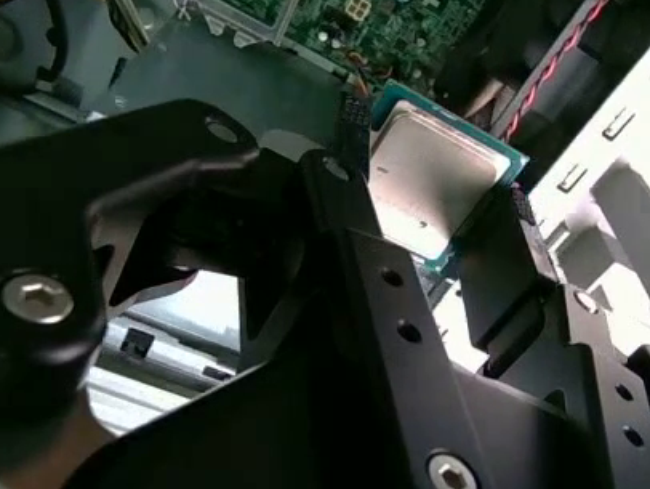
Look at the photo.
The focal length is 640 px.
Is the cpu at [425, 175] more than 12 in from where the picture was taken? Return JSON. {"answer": false}
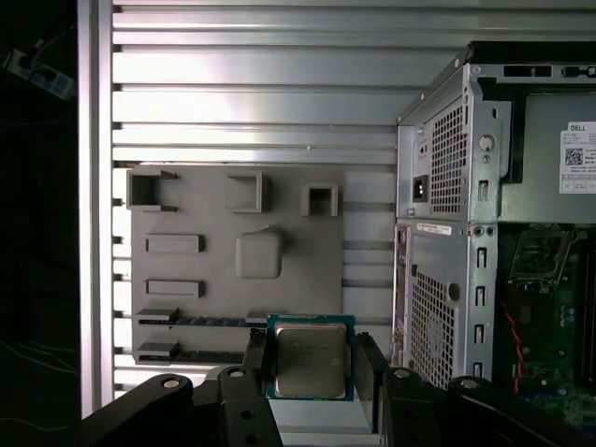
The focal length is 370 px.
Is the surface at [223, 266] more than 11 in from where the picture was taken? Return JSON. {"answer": true}
